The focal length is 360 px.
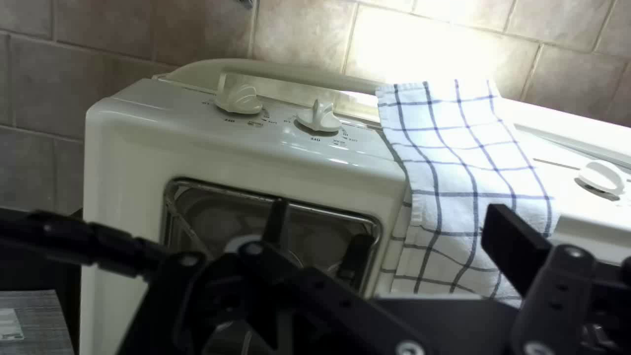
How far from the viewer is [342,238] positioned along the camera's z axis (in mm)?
372

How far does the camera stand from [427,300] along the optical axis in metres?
0.093

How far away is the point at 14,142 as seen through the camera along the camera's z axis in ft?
3.827

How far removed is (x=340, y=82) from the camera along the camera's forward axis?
1.519 ft

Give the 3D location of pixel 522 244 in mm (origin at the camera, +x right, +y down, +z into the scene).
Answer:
(73, 23, 129)

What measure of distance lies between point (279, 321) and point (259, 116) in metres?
0.316

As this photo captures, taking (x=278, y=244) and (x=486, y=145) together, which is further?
(x=486, y=145)

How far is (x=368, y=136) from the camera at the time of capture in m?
0.408

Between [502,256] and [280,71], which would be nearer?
[502,256]

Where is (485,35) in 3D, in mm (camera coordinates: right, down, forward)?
(416, -355, 898)

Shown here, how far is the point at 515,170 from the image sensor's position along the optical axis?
14.75 inches

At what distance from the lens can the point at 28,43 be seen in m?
1.058

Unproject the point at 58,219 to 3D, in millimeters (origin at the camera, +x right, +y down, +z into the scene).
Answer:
(-86, 14, 120)

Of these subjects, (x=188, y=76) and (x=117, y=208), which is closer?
(x=117, y=208)

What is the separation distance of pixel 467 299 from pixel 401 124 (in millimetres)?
348

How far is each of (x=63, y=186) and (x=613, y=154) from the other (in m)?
1.454

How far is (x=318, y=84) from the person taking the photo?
0.462 metres

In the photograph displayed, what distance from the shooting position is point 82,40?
105.9 cm

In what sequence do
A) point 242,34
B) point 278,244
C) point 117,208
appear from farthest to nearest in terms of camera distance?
1. point 242,34
2. point 117,208
3. point 278,244

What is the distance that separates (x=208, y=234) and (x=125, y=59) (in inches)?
37.09

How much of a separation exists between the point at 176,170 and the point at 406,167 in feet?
0.717

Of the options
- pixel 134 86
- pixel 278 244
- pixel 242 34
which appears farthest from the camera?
pixel 242 34

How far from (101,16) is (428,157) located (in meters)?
1.082
